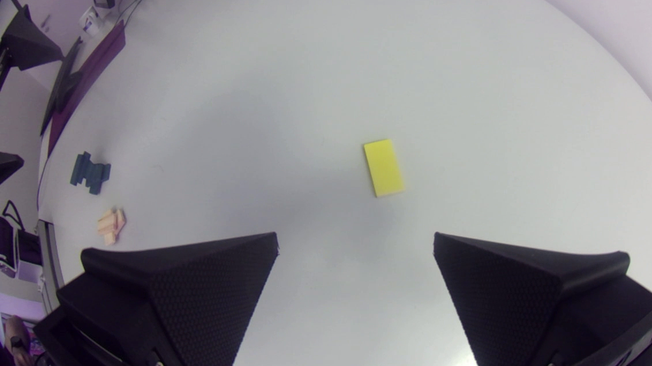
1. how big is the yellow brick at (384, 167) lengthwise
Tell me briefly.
Around 43 mm long.
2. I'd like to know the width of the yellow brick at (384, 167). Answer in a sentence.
It's about 23 mm across.
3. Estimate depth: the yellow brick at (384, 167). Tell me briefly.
Roughly 194 mm from the viewpoint.
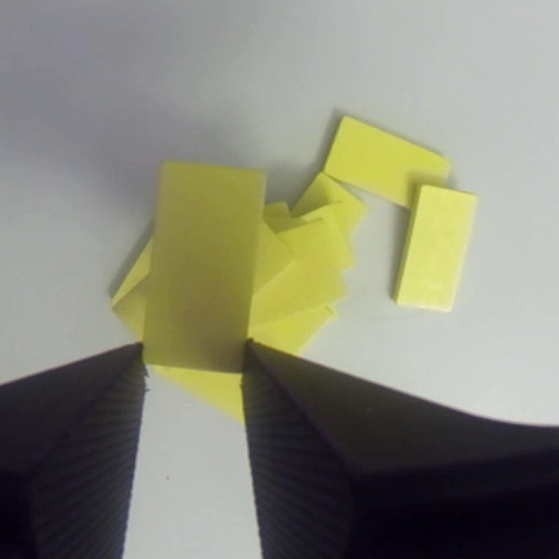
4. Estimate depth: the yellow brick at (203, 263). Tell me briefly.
Roughly 128 mm from the viewpoint.
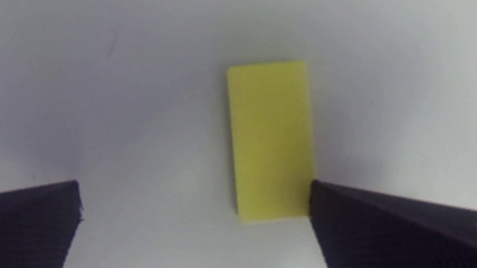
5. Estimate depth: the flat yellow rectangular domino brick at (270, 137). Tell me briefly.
Roughly 117 mm from the viewpoint.
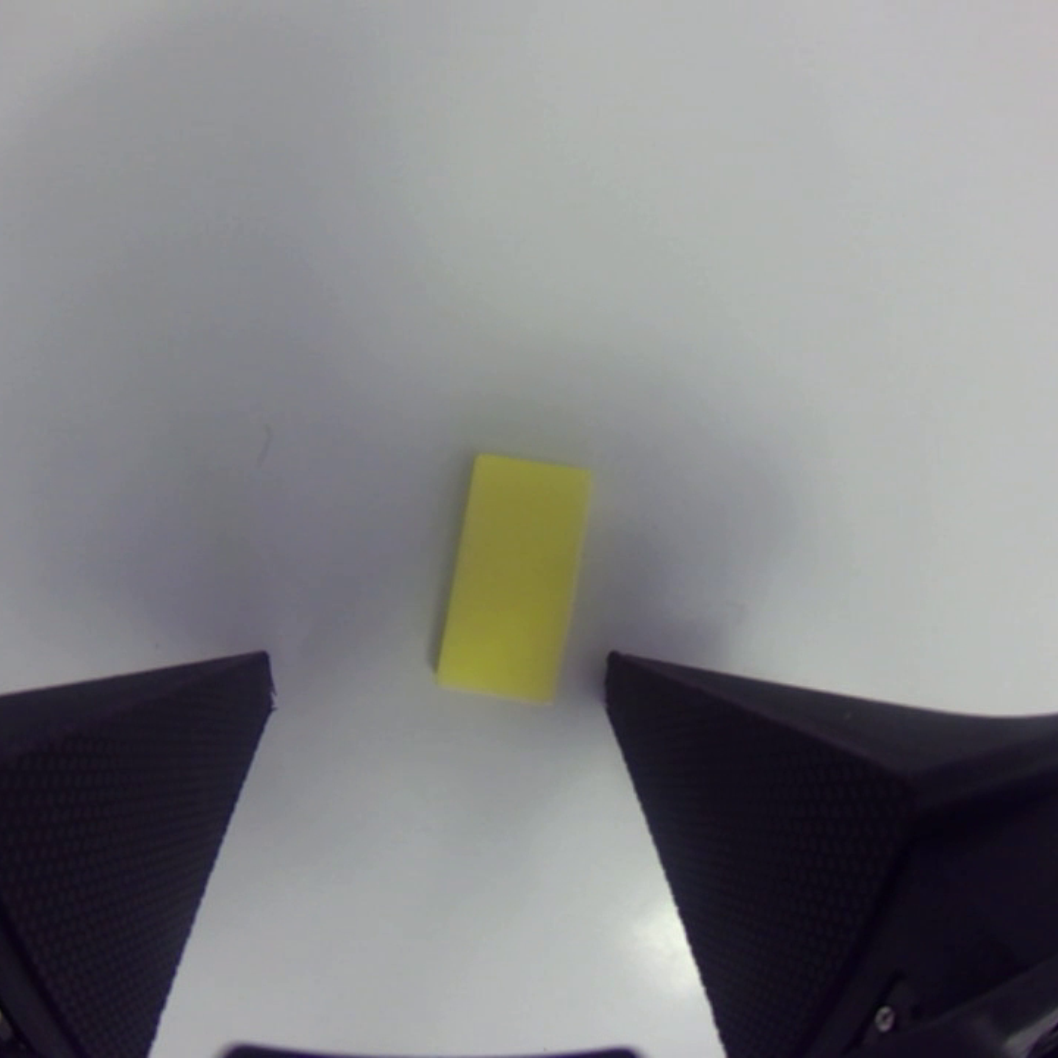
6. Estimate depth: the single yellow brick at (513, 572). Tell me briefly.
Roughly 116 mm from the viewpoint.
